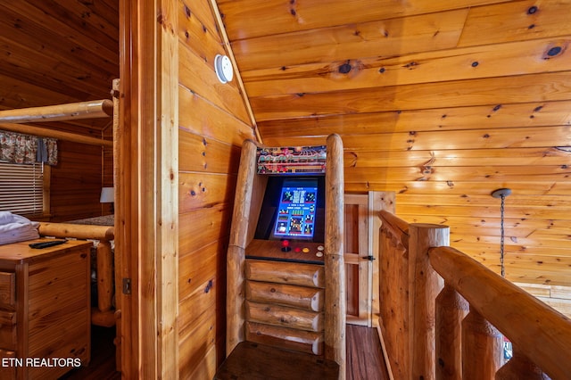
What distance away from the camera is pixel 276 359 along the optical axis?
1005 mm

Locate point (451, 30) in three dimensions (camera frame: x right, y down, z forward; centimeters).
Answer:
(92, -89, 124)

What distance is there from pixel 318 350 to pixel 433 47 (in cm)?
183

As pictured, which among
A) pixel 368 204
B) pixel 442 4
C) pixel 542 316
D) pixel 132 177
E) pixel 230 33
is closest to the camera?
pixel 542 316

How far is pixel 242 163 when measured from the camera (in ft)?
4.46

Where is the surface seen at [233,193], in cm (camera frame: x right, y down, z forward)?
(-35, 2, 149)

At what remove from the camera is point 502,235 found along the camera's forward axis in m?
2.26

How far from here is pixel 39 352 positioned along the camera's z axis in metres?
1.34

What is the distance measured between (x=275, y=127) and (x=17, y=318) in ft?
6.60

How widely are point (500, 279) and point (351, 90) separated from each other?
1387 millimetres

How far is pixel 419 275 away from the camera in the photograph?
955 mm

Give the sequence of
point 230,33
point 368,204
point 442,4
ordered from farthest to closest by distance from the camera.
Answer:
point 368,204 → point 230,33 → point 442,4

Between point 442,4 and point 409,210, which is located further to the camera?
point 409,210

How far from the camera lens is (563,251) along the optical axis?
92.5 inches

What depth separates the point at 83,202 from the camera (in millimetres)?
3859

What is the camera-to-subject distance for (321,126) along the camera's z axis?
1833 millimetres

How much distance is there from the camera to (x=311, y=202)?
4.51ft

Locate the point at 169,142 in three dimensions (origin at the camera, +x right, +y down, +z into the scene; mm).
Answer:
(-470, -193, 896)

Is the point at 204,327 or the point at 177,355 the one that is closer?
the point at 177,355

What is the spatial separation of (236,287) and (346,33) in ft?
5.27

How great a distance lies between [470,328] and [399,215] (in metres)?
2.09

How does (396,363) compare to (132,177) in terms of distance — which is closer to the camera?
(132,177)

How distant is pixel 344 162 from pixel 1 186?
433cm
